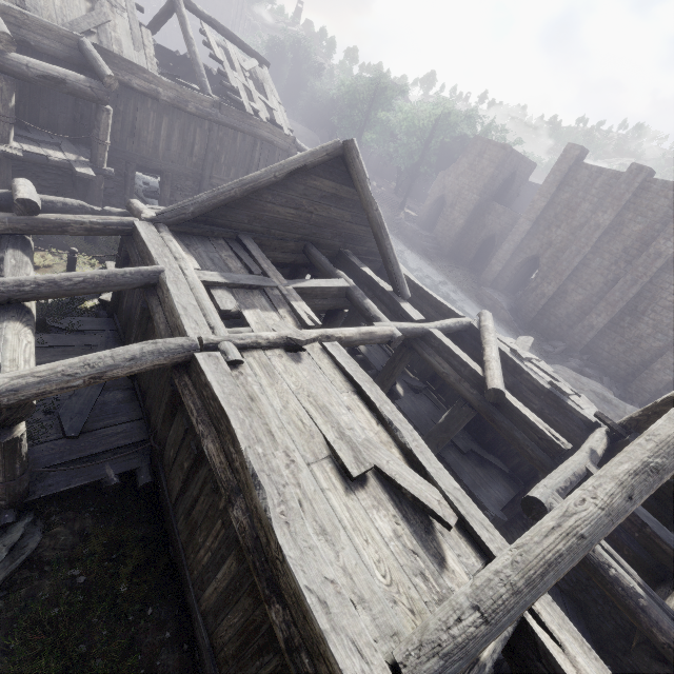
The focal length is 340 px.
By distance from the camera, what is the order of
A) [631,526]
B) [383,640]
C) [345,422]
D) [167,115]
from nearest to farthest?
[383,640], [345,422], [631,526], [167,115]

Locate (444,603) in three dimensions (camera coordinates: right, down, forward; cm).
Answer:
(106, 262, 330)

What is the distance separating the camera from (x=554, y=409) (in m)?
9.48

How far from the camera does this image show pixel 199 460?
199 inches

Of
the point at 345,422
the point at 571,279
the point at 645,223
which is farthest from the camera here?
the point at 571,279

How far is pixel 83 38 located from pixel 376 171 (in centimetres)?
5622

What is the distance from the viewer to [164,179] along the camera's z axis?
14.7 meters

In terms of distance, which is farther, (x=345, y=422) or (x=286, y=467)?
(x=345, y=422)

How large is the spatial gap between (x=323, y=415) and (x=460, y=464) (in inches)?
270

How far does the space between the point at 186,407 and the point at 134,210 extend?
677cm

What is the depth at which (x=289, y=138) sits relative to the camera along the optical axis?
17.8 metres

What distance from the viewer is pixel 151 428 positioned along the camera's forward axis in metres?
6.80

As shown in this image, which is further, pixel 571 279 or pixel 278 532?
pixel 571 279

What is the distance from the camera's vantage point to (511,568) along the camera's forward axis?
3.30m

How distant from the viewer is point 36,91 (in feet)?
35.1

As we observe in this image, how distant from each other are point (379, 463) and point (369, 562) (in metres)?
1.31

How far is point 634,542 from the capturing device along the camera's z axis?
6.34m

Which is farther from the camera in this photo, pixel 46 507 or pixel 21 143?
pixel 21 143

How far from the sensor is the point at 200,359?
16.2ft

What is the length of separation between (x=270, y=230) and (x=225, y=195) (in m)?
1.79

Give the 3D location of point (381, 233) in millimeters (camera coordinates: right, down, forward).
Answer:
(1301, -3016, 9797)

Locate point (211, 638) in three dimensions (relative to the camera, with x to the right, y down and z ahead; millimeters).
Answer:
(-1784, 4277, 4777)

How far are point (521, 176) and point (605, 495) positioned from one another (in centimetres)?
3798
